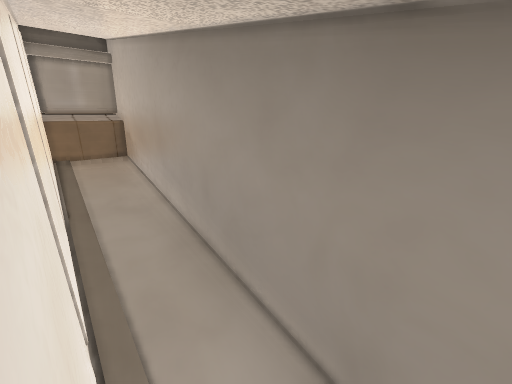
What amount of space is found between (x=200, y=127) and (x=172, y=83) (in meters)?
0.291

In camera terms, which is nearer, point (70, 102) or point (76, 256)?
point (76, 256)

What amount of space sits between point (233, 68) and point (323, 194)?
45.4 centimetres

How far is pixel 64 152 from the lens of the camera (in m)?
1.716

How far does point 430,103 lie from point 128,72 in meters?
1.683

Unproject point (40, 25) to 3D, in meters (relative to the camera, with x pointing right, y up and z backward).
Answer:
(-1.222, 0.944, -1.390)

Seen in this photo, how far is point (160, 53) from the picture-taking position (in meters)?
1.093

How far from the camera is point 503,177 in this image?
12.59 inches

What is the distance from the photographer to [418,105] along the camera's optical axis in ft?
1.238

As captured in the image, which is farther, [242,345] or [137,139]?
[137,139]

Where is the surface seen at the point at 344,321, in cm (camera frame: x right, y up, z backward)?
(20.6, -30.2, -57.2)

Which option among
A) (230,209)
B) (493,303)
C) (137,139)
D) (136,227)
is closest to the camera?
(493,303)

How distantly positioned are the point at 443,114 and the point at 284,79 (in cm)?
33.4

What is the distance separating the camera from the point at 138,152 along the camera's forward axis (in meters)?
1.707

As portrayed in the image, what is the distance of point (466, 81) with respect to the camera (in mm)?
330

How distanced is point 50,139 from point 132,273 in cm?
135.0

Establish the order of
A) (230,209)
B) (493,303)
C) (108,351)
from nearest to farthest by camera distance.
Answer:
(493,303), (108,351), (230,209)

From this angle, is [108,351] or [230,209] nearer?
[108,351]

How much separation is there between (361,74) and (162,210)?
1.150 metres

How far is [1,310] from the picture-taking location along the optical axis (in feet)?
0.296

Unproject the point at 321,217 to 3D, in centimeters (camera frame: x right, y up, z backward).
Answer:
(15.1, -5.9, -56.6)

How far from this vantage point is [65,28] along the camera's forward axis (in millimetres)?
1387

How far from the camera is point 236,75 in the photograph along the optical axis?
2.320 ft
